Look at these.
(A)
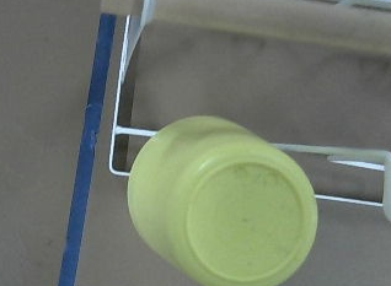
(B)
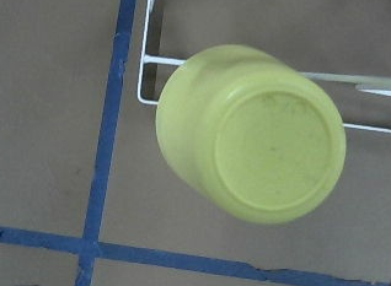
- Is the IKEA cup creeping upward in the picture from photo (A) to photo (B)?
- Yes.
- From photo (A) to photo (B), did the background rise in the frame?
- Yes.
